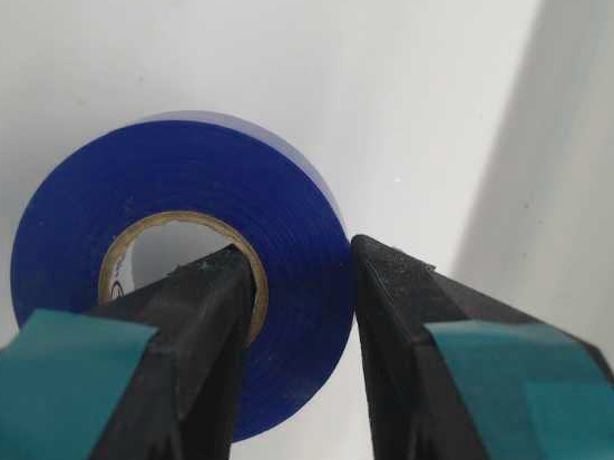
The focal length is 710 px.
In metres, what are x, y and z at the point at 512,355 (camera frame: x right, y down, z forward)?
(0.027, 0.017, 0.095)

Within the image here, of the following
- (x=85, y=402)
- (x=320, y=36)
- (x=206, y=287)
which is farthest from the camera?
(x=320, y=36)

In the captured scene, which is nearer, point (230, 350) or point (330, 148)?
point (230, 350)

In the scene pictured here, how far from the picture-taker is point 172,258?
0.623 feet

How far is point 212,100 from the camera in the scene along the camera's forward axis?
0.188 metres

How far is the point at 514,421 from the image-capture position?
0.291ft

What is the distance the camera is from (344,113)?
0.188 meters

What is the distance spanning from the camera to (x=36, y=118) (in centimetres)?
18.8

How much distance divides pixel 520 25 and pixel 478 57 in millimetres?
14

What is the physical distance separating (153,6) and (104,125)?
0.111 ft

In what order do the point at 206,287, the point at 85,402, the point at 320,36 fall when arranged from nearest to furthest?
the point at 85,402, the point at 206,287, the point at 320,36

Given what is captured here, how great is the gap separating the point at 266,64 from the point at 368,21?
0.029 m

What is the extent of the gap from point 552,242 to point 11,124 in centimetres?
14.6

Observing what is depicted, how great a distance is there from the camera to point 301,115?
188 millimetres

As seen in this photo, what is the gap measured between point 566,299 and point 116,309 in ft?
0.376

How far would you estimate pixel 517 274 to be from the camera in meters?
0.191

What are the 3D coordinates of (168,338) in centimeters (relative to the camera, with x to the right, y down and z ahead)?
(-2.0, 1.5, 10.1)

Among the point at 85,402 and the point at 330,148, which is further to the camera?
the point at 330,148

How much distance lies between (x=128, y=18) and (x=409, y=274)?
10.5 cm

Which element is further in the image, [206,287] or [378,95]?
[378,95]

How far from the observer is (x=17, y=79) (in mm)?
187

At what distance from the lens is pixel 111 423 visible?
0.257 ft

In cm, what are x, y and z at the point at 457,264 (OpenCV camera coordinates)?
(4.1, 0.9, 19.3)
